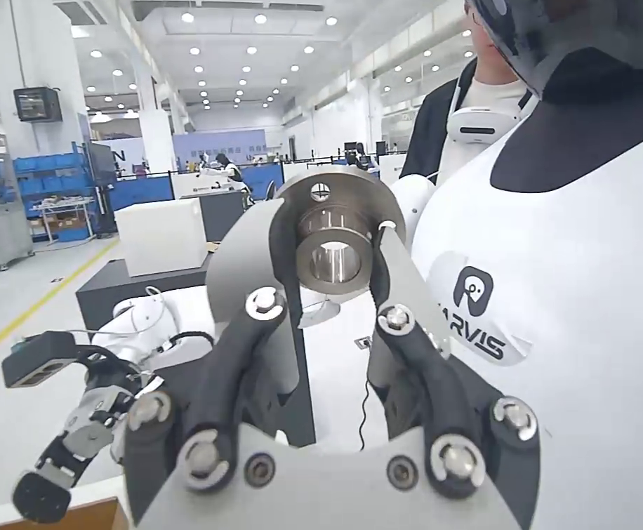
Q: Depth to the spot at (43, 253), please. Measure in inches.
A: The spot at (43, 253) appears at a camera distance of 213.9 in.
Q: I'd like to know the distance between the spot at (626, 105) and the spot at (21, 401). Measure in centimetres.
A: From the spot at (626, 105) to the spot at (21, 401) it is 295.0 cm.
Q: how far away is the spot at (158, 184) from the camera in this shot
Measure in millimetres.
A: Relative to the camera, the spot at (158, 184) sits at a depth of 6446 mm.
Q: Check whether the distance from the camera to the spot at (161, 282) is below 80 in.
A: Yes
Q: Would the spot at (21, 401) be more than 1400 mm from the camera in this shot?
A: Yes
